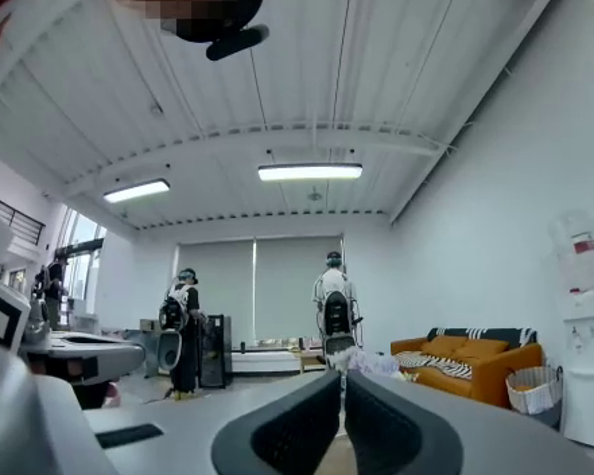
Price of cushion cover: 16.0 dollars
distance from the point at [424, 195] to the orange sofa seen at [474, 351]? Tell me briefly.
Around 7.1 feet, point to point.

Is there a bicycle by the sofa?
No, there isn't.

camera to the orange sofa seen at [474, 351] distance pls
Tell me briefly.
3.7 feet from the camera.

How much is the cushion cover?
16.0 dollars

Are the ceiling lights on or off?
The ceiling lights are on.

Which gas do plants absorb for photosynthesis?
Carbon dioxide

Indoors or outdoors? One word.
Indoors

